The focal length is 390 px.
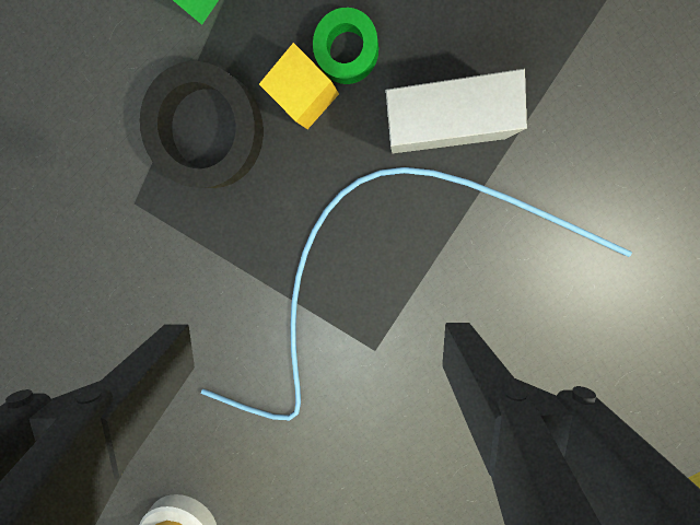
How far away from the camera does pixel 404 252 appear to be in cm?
38.0

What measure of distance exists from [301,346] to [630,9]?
419 mm

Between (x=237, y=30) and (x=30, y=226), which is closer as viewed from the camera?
(x=237, y=30)

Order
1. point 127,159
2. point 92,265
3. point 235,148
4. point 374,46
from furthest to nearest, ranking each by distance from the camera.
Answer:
point 92,265
point 127,159
point 235,148
point 374,46

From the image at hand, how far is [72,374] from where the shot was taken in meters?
0.454

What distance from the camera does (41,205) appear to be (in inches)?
16.56

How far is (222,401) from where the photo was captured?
0.436 meters

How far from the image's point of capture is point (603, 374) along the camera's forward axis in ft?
1.240

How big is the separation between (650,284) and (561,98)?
0.187 meters

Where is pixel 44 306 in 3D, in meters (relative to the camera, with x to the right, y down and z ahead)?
(-0.346, 0.050, 0.443)

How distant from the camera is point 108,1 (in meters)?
0.373

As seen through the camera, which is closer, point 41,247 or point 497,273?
point 497,273

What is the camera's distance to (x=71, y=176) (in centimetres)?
41.0

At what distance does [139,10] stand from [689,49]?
486mm

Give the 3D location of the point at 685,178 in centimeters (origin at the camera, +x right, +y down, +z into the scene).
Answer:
(29.1, -7.3, 33.9)

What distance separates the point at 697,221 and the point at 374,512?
0.430 meters

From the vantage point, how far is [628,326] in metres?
0.367
